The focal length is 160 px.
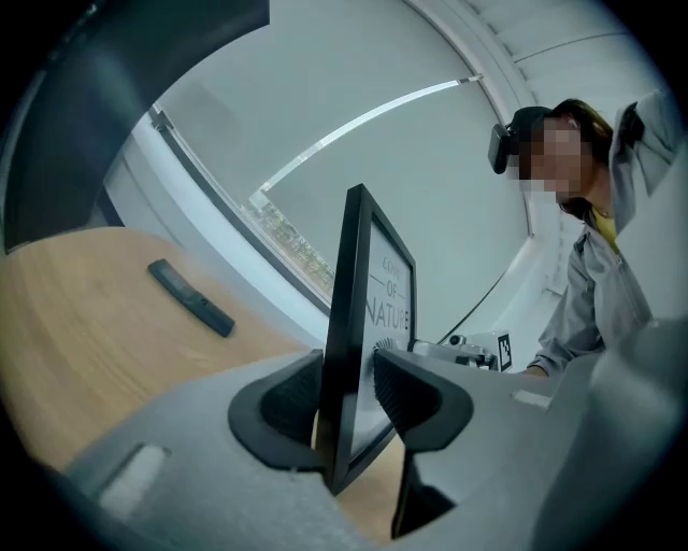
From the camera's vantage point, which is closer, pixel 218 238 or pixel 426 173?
pixel 218 238

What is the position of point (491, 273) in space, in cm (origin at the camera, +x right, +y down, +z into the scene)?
(156.3, 1.4, 139.8)

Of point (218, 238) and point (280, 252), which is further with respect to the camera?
point (280, 252)

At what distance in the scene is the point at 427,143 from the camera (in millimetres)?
781

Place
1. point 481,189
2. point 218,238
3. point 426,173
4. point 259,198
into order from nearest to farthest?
point 218,238 < point 259,198 < point 426,173 < point 481,189

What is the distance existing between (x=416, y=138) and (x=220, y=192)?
1.117 metres

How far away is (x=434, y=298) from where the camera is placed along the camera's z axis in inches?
47.25

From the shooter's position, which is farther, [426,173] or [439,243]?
[439,243]

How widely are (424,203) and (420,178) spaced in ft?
0.516

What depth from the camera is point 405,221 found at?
0.904m

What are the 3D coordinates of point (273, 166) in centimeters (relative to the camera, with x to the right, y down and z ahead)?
(-33.7, -49.8, 64.6)

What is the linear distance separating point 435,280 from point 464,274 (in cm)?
38.1

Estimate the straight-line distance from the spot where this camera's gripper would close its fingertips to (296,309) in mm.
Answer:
704

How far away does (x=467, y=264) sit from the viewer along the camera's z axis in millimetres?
1205

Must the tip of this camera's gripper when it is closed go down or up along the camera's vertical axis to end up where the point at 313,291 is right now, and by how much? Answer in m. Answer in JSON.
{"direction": "down", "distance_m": 0.060}

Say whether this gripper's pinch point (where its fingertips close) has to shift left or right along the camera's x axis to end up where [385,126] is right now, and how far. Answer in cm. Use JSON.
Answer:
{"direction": "right", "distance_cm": 20.9}

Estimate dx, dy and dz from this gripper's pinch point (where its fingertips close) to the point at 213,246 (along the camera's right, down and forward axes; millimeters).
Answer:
(-481, -145, 375)

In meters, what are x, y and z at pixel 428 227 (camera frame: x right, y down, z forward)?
(0.534, -0.291, 0.966)

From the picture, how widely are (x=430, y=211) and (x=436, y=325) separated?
1013 millimetres

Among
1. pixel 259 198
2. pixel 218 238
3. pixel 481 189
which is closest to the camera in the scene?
pixel 218 238

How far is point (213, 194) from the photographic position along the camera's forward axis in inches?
25.74

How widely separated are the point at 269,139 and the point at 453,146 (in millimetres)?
1143

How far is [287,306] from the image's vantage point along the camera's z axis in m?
0.706

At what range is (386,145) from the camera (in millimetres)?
735

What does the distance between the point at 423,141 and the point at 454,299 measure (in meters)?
1.274

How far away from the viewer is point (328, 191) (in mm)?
740

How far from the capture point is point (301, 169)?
67.9 centimetres
